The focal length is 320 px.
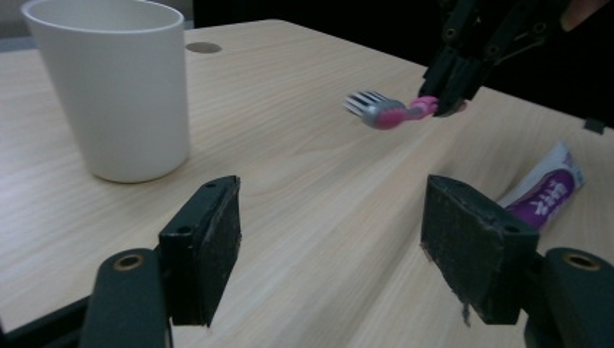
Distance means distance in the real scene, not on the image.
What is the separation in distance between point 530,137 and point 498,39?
0.22 metres

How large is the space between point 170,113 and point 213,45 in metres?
0.30

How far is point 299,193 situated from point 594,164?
31.5cm

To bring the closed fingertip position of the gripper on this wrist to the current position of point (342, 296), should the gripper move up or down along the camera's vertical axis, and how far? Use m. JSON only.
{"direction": "down", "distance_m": 0.056}

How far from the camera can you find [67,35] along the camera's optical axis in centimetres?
14.3

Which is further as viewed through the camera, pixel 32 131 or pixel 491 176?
pixel 491 176

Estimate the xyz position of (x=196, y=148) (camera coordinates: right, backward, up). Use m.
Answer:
(-0.087, -0.247, 0.020)

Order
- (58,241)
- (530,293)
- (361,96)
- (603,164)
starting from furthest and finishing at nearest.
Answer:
(603,164) > (58,241) > (361,96) > (530,293)

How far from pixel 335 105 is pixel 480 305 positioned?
0.963 ft

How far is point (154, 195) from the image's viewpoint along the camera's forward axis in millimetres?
201

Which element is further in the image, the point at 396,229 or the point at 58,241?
the point at 396,229

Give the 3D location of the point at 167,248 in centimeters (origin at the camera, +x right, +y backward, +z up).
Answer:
(-2.9, -6.5, -1.5)

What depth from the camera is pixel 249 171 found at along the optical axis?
23.4 centimetres

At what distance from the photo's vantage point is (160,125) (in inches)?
7.45

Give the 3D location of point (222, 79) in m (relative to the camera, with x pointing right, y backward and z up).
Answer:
(-0.097, -0.360, 0.109)

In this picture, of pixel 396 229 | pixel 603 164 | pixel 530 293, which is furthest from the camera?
pixel 603 164

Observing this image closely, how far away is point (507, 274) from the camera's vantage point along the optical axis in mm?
66

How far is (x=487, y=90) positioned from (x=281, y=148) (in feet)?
1.16

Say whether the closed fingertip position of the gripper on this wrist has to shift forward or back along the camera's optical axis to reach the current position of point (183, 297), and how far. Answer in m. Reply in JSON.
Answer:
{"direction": "back", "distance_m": 0.045}

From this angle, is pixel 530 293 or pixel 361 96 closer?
pixel 530 293

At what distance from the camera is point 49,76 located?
0.545 feet

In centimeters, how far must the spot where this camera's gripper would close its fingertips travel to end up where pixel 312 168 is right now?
13.5

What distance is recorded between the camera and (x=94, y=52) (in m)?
0.15

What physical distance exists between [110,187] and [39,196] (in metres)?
0.04

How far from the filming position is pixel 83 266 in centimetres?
15.6

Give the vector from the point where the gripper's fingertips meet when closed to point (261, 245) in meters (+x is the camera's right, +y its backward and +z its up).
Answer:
(-0.036, -0.068, -0.034)

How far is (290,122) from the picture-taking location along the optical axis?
302mm
